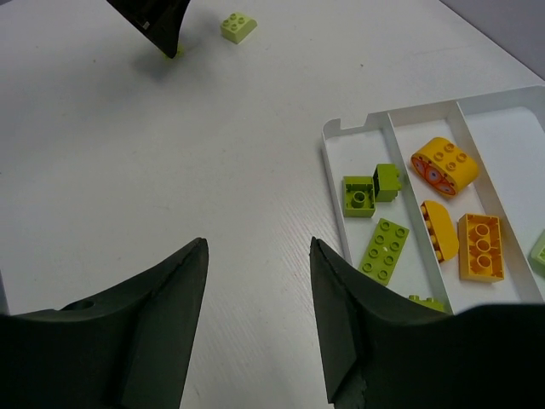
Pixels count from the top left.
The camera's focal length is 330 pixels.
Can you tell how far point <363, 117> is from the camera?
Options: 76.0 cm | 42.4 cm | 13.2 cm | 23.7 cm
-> 42.4 cm
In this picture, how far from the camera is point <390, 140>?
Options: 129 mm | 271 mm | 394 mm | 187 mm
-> 394 mm
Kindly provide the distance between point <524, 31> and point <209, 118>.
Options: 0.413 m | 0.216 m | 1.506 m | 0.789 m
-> 0.413 m
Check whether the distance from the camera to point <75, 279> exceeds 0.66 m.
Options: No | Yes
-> No
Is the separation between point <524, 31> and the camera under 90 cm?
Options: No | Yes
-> Yes
